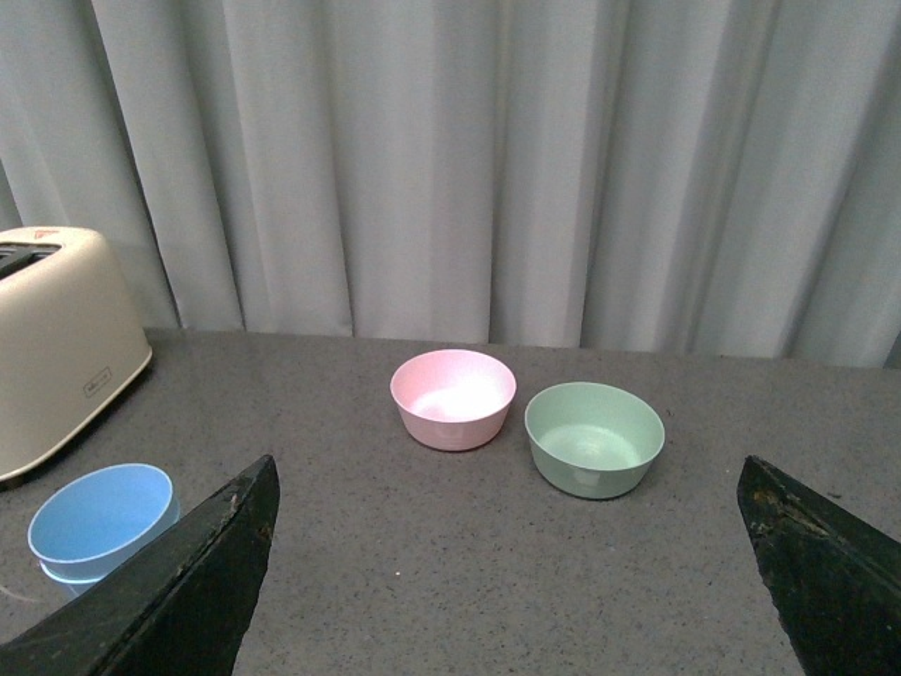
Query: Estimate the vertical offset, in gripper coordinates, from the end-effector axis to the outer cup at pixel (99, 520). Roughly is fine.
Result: For the arm to point straight at the outer cup at pixel (99, 520), its up/down shift in the gripper's own frame is 21 centimeters down.
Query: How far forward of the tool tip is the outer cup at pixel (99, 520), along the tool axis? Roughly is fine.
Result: The forward offset of the outer cup at pixel (99, 520) from the gripper's fingertips along the tool axis is 18 centimeters.
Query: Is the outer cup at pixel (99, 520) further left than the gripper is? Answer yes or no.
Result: yes
